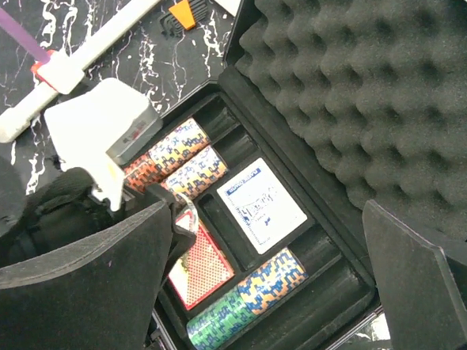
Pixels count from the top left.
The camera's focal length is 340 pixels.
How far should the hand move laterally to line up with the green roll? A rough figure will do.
5 cm to the left
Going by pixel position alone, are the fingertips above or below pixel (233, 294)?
above
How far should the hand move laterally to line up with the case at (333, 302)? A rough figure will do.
7 cm to the right
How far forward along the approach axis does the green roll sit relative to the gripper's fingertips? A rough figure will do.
approx. 2 cm
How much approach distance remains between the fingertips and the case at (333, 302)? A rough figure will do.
approx. 4 cm
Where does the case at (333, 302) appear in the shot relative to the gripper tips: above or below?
below
